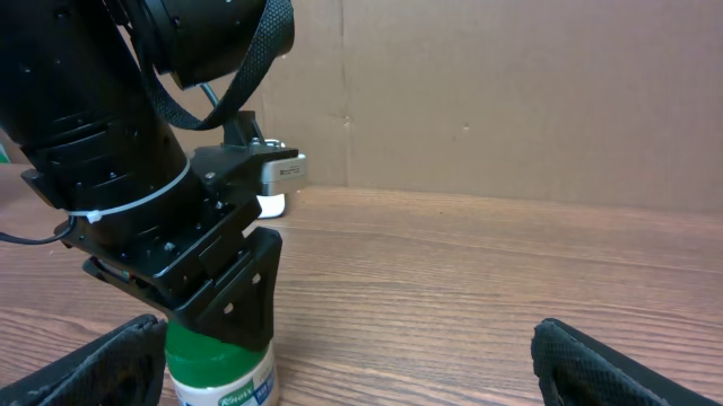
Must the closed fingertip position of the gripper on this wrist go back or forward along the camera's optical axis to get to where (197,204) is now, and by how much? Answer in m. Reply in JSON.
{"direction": "forward", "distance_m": 0.092}

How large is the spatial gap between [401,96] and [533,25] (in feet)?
0.67

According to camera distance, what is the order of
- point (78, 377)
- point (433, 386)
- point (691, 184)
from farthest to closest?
point (691, 184) → point (433, 386) → point (78, 377)

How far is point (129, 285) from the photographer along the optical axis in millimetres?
174

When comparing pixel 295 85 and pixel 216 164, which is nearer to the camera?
pixel 216 164

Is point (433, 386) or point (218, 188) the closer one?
point (218, 188)

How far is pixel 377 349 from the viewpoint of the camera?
326 mm

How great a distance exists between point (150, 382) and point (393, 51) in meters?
0.54

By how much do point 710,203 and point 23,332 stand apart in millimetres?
868

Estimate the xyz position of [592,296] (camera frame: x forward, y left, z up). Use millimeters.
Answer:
(382, -246, -100)

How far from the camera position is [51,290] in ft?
1.33

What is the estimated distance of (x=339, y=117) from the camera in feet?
2.01

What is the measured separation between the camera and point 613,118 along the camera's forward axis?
0.52 metres

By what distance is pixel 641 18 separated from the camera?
1.525 feet

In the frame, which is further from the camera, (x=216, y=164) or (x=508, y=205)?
(x=508, y=205)

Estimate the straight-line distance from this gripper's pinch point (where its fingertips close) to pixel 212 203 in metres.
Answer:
0.13

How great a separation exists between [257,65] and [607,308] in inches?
15.53

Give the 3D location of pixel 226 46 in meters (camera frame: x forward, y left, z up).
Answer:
(0.159, 0.058, 0.068)

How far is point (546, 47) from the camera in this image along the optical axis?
50.3cm

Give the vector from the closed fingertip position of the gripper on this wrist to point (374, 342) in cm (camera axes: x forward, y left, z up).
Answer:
(23.8, -1.5, -9.3)

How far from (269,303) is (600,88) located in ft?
1.75

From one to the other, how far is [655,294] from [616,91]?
0.930ft

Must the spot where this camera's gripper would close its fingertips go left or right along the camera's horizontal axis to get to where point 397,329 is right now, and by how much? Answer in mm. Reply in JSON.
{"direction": "right", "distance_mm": 37}

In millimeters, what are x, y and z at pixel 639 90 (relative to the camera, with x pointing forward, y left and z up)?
(497, -386, 152)

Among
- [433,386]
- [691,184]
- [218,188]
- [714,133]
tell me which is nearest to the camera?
[218,188]

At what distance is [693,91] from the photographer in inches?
19.03

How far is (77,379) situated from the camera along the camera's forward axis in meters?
0.07
